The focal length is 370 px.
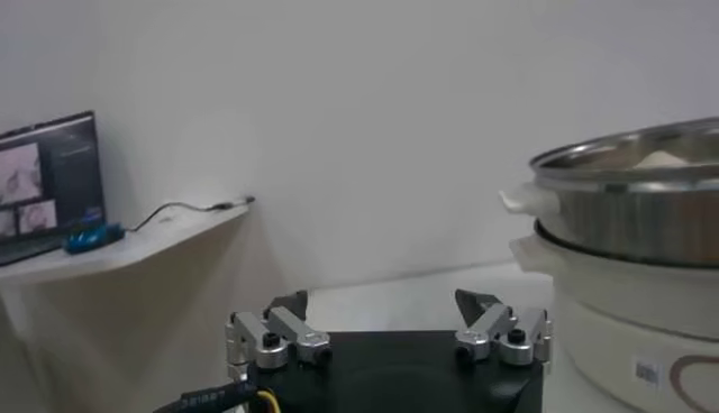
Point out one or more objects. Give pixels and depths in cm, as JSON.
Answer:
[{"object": "steamer", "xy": [635, 201], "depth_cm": 26.8}]

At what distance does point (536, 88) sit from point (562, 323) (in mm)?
427

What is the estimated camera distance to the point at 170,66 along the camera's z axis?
736mm

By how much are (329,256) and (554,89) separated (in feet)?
1.698

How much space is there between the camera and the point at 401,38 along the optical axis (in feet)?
2.161

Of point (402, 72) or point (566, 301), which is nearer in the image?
point (566, 301)

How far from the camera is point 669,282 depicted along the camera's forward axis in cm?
26.5

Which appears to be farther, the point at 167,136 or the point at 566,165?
the point at 167,136

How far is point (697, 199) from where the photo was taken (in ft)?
0.786

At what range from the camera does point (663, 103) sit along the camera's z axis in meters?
0.609

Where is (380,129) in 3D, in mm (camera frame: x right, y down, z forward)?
(32, -151, 695)

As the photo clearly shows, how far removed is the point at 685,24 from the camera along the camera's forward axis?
58.1 centimetres

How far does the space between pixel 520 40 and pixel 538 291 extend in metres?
0.420

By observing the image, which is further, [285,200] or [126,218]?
[126,218]

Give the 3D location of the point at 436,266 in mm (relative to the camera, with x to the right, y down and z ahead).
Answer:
(145, 112, 730)

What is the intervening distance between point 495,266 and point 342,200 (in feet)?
1.052

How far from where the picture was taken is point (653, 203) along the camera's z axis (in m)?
0.259

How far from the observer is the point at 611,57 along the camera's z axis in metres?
0.609
